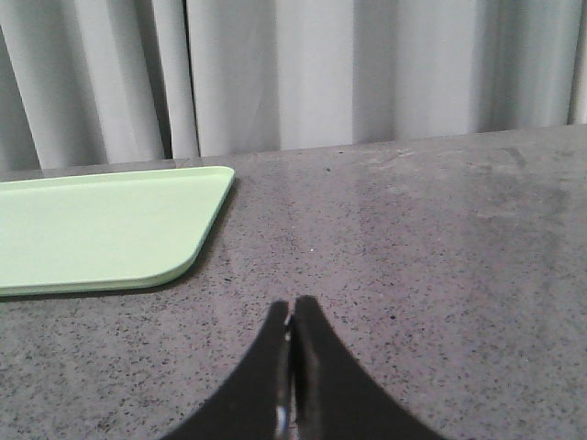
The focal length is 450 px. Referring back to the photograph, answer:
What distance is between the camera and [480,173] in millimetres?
490

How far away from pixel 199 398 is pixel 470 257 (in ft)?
0.699

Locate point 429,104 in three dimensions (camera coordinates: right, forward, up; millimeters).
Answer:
(199, 649, 151)

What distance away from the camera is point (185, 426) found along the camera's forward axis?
0.064 meters

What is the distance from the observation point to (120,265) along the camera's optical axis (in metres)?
0.366

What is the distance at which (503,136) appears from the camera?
0.618 m

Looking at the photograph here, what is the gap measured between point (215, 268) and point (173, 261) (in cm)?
3.8

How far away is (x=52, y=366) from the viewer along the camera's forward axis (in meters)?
0.264

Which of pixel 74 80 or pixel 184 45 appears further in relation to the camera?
pixel 74 80

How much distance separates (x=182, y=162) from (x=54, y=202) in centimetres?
18.4

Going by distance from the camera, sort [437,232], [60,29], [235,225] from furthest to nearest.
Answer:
[60,29] > [235,225] > [437,232]

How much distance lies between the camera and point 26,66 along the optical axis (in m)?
0.640

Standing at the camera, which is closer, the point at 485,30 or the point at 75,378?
the point at 75,378

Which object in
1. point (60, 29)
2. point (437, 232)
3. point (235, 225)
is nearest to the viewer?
point (437, 232)

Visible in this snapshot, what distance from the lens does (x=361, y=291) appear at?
30.4 centimetres

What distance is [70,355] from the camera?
10.73 inches

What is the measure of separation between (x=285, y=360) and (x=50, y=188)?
57.8 centimetres

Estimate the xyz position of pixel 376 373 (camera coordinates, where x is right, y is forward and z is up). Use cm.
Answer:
(4.4, 23.5, -8.5)

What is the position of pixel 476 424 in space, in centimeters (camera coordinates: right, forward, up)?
(8.2, 20.2, -9.5)

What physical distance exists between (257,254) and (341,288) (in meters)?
0.086

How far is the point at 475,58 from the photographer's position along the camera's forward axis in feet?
2.007

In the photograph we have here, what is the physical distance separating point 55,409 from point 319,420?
0.727 ft

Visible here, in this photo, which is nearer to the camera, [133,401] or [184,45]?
[133,401]
